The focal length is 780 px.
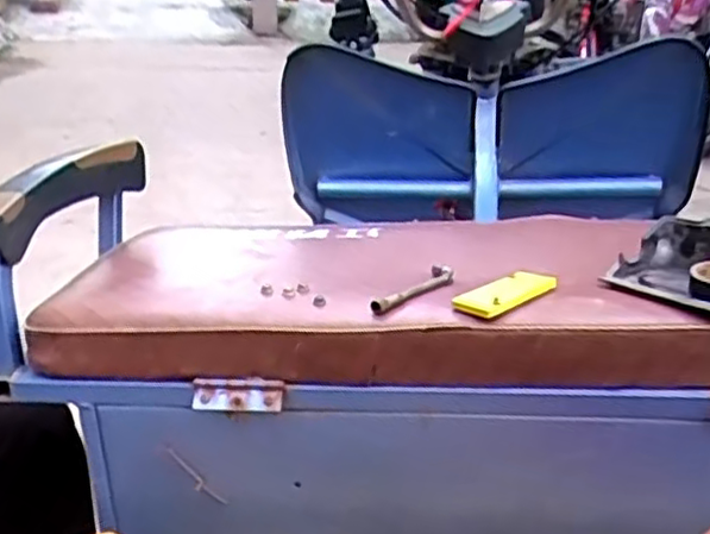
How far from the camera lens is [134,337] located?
628 mm

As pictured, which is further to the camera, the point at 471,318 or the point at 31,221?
the point at 31,221

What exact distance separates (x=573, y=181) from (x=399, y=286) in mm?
627

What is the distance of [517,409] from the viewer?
0.603m

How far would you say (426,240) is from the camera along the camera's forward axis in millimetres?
815

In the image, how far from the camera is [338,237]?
0.840 m

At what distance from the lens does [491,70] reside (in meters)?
1.292

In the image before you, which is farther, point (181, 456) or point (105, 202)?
point (105, 202)

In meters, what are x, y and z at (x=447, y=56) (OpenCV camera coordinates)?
(0.154, -0.349, 1.290)

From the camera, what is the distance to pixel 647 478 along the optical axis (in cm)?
60.4

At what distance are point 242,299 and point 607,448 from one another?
319 mm

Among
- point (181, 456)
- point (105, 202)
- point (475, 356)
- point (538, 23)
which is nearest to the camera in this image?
point (475, 356)

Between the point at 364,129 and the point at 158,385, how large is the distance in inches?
25.28

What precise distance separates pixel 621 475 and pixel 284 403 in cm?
26.9

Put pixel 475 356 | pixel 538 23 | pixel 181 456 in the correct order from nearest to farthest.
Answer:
pixel 475 356 → pixel 181 456 → pixel 538 23

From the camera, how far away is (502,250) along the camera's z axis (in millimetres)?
838

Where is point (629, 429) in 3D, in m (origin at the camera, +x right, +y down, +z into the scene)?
(0.209, 0.124, 0.594)

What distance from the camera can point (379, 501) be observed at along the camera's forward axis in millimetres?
650

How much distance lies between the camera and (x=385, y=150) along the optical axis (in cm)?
122.8

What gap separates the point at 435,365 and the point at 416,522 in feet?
0.483

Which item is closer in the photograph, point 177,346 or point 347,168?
point 177,346

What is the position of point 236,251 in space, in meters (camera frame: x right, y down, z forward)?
(-0.120, -0.016, 0.790)

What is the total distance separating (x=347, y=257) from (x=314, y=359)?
0.186 metres
